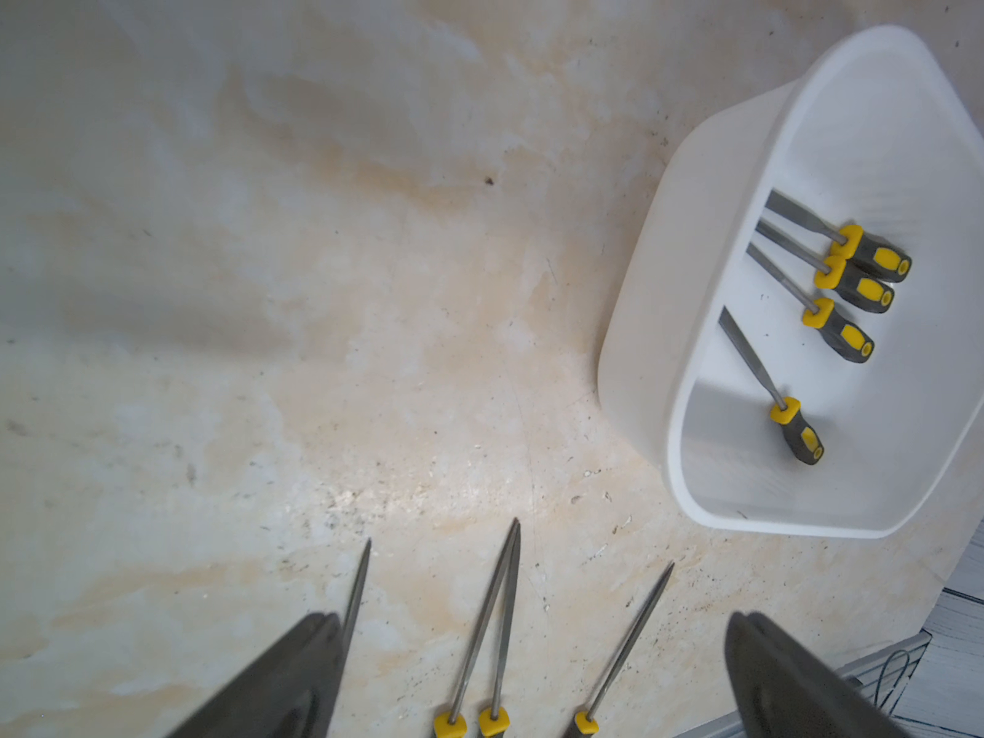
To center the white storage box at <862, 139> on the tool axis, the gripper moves 14 cm right and 10 cm up.
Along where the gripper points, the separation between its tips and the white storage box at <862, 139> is 13 cm.
